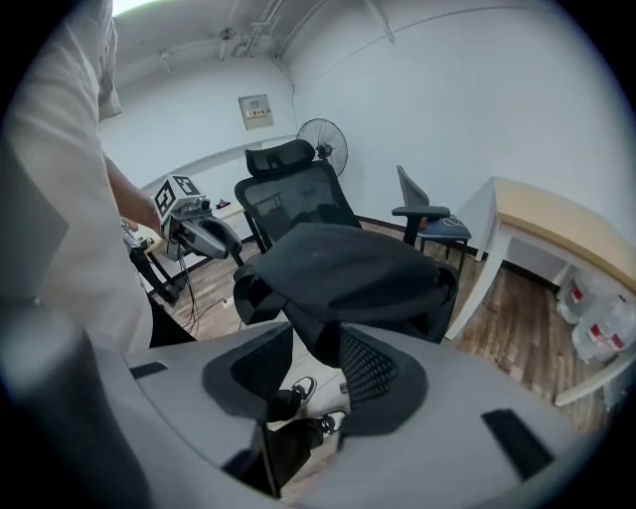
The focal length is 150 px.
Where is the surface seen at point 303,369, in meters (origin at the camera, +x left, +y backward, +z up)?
(0.096, -0.770, -0.717)

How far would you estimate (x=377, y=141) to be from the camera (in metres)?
1.36

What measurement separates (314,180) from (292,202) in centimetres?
18.2

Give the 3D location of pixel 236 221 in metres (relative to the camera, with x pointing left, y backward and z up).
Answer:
(1.321, -2.176, 0.476)

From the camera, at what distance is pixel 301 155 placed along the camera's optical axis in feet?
2.22

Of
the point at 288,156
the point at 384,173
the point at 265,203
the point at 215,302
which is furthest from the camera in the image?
the point at 384,173

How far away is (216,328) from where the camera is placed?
1093mm

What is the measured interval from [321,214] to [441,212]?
0.50 m

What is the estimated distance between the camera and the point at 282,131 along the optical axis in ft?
6.58

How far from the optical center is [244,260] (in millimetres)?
1885

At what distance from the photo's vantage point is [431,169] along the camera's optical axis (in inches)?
42.42

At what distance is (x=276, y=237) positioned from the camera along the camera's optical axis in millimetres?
569

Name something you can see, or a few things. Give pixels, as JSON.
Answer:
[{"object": "bag", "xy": [348, 265]}]

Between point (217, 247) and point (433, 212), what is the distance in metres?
0.68

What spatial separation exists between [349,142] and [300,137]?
0.62 m

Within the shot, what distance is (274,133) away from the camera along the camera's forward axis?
1.96 meters

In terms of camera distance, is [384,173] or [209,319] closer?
[209,319]
